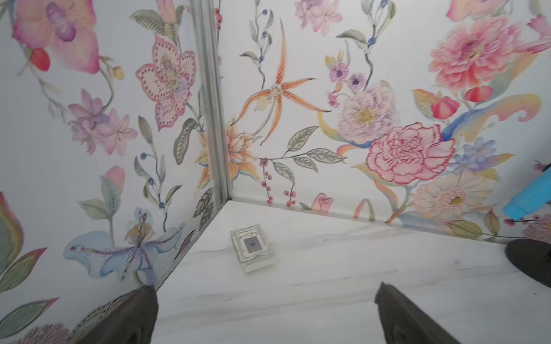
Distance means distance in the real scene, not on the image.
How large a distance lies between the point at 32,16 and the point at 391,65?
52.4cm

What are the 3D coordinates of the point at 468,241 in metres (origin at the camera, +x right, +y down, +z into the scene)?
(0.391, 0.133, 0.477)

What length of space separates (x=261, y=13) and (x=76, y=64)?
0.34 m

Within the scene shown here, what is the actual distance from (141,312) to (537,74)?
599mm

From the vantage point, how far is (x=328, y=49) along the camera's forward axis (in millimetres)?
455

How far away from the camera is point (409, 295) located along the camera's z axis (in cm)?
37.2

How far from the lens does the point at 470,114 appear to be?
43.2cm

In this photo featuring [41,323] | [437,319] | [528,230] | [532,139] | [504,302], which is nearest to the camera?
[41,323]

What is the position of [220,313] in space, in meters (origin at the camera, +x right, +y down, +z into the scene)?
(-0.084, 0.199, 0.342)

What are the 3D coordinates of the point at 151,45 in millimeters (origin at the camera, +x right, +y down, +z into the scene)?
(-219, -208, 389)

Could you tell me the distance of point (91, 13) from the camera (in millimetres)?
293

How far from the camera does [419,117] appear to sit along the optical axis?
45.6cm

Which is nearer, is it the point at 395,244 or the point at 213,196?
the point at 395,244

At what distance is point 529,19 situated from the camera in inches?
14.35

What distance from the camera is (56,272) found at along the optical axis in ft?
0.95

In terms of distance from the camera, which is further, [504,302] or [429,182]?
[429,182]

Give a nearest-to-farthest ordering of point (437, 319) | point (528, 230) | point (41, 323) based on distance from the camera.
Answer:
point (41, 323)
point (437, 319)
point (528, 230)

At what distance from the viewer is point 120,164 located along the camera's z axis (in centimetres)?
36.2

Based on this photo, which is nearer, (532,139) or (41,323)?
(41,323)

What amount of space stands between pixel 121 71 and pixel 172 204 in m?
0.26

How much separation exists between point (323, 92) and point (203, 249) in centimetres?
39.4

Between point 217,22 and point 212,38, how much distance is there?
31mm

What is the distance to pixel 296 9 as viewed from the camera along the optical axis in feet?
1.46
